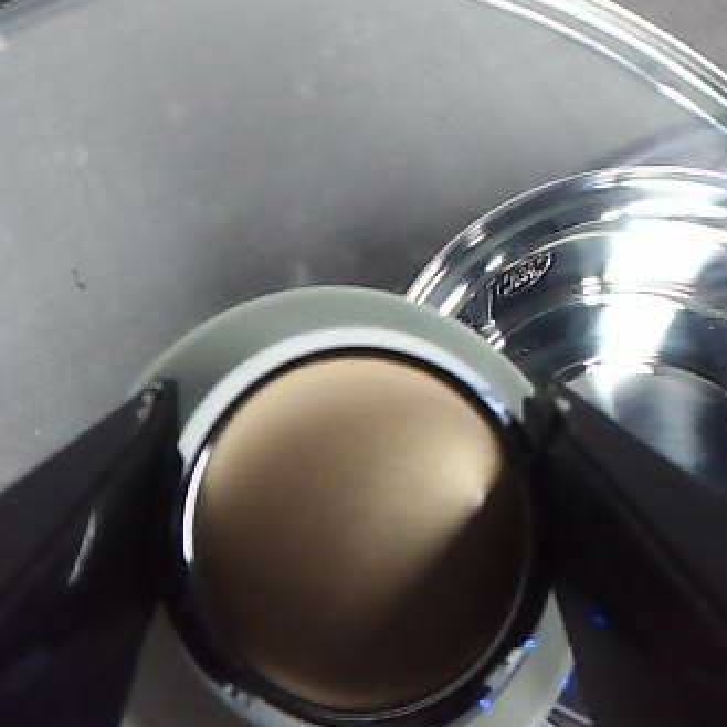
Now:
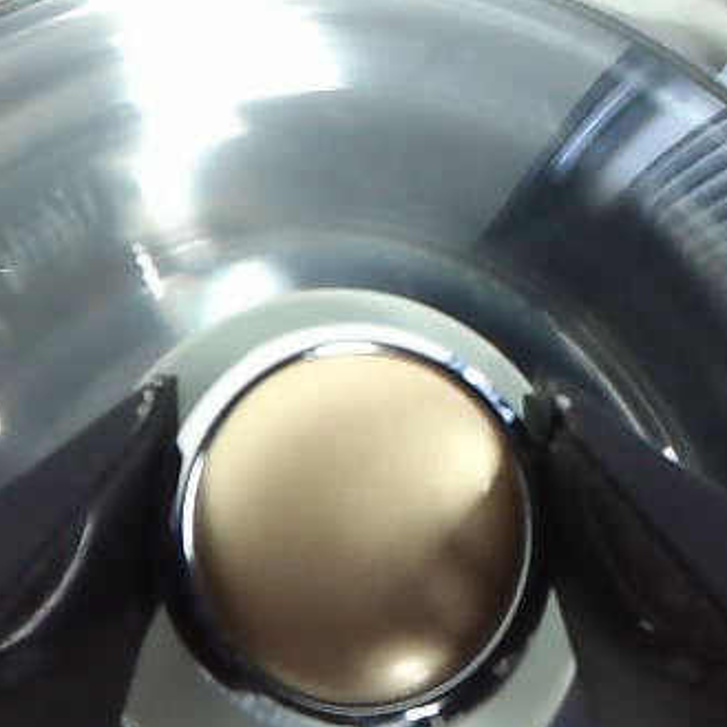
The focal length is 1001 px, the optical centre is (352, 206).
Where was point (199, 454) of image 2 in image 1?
moved
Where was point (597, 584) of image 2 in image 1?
on the gripper
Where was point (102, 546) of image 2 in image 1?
on the gripper
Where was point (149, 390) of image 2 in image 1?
on the gripper
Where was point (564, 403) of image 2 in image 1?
on the gripper
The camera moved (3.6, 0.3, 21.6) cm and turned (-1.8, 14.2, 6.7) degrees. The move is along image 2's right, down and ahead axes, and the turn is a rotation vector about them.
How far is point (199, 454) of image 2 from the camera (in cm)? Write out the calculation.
In image 1: it moved, so can't triangulate
Estimated depth: about 11.0 cm
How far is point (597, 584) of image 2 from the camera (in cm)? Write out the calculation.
In image 1: it moves with the camera, so can't triangulate
Estimated depth: about 10.5 cm
